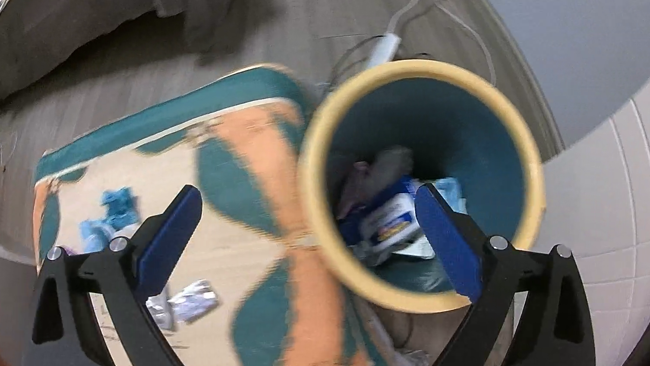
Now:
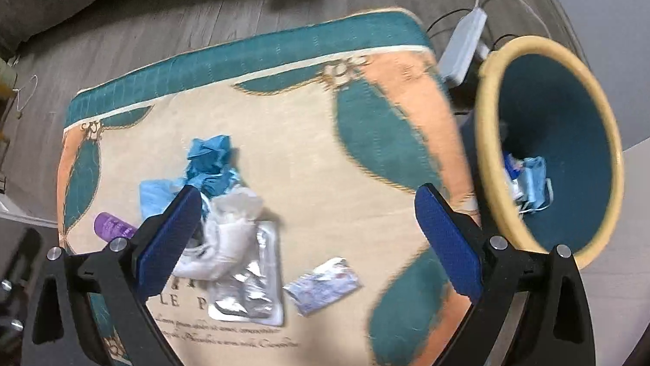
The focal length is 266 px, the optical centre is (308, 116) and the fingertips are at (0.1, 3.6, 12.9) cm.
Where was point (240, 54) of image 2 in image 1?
[139, 123]
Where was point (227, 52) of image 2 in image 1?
[131, 122]
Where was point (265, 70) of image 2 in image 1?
[153, 135]
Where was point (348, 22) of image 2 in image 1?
[212, 87]
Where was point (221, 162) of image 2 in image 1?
[126, 206]
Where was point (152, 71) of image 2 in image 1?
[87, 140]
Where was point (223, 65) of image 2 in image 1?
[129, 133]
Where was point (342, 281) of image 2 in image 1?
[205, 297]
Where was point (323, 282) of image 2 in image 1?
[191, 297]
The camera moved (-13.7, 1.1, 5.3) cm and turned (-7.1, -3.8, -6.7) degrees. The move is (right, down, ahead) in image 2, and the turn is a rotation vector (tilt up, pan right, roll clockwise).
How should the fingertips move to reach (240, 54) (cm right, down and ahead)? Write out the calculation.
In image 1: (139, 123)
Lens distortion: too large to triangulate
Estimated depth ≈ 27.0 cm
Right of the camera ≈ -7.2 cm
Down from the camera ≈ -6.5 cm
Offset = (right, down, depth) - fingertips = (-7.2, -6.5, 27.0) - (0.1, 3.6, 12.9) = (-7.3, -10.1, 14.1) cm
Between the fingers? no
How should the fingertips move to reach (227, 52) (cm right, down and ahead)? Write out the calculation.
In image 1: (131, 122)
Lens distortion: too large to triangulate
Estimated depth ≈ 27.4 cm
Right of the camera ≈ -8.8 cm
Down from the camera ≈ -6.9 cm
Offset = (right, down, depth) - fingertips = (-8.8, -6.9, 27.4) - (0.1, 3.6, 12.9) = (-8.9, -10.5, 14.5) cm
Between the fingers? no
